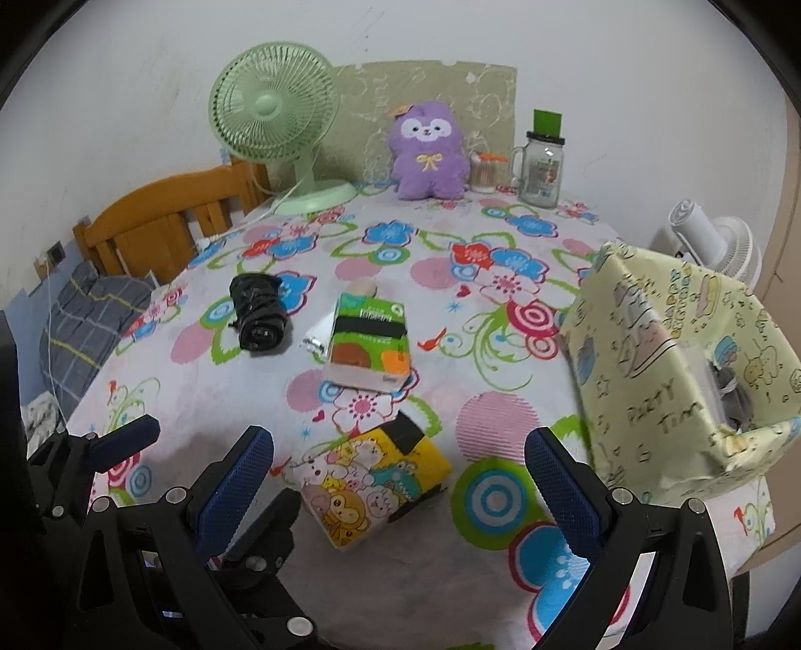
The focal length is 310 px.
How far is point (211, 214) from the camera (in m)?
0.656
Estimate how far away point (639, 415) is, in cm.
11.5
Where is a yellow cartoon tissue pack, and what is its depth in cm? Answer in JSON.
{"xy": [370, 485], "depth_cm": 14.3}
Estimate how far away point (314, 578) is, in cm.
12.6
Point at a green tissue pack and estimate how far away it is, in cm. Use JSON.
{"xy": [370, 344], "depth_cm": 20.9}
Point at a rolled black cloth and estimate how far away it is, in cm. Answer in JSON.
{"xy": [261, 320], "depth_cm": 23.4}
